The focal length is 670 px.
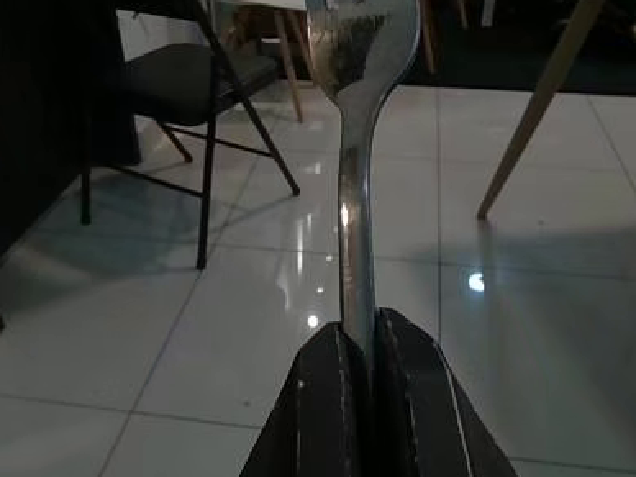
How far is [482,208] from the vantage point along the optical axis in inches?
63.67

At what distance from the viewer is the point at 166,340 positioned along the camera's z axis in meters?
1.25

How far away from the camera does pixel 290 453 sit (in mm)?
72

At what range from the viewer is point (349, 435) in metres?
0.07

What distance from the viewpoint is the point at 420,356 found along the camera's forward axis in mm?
88

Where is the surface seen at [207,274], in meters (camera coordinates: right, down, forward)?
(-0.236, 0.077, 1.430)

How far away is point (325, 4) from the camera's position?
125mm

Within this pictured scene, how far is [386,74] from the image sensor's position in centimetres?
12.3

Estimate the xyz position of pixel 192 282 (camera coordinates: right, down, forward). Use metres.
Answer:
(-0.263, 0.093, 1.407)

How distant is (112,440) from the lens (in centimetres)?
105.3

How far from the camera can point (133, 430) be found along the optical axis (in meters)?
1.07
